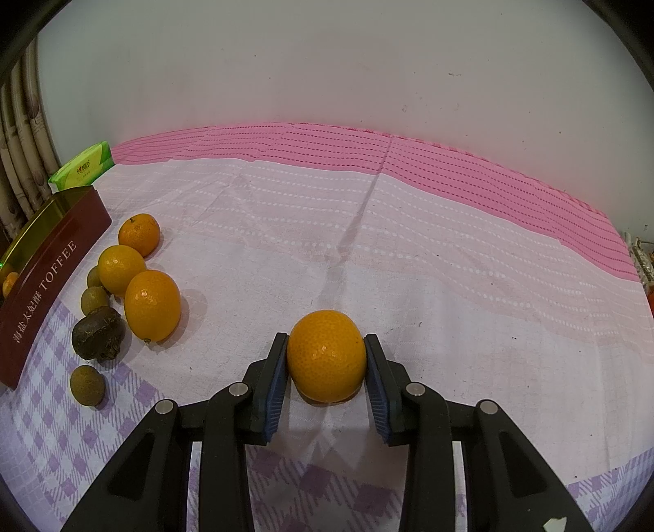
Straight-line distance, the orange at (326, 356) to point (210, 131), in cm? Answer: Roughly 44.3 centimeters in a straight line.
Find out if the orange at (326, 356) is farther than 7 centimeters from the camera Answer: Yes.
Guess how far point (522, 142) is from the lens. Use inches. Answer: Looks like 9.9 inches.
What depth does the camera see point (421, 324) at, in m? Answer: Looks like 0.131 meters.
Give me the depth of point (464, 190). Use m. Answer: Its depth is about 0.233 meters.
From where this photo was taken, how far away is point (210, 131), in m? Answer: I'd estimate 0.360 meters.
